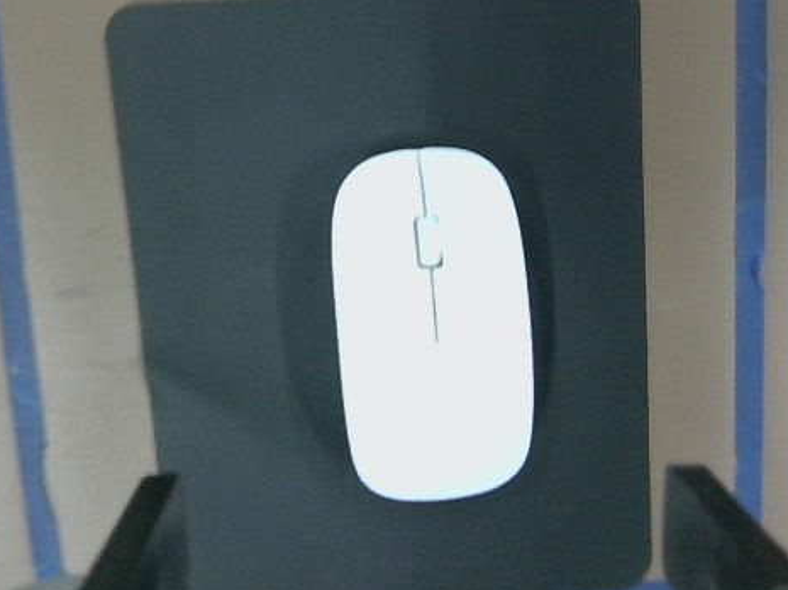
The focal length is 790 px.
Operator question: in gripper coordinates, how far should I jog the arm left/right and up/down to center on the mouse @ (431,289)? Right by 0.9 cm; up by 2.4 cm.
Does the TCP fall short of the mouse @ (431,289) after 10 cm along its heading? No.
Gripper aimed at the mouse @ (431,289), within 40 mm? Yes.
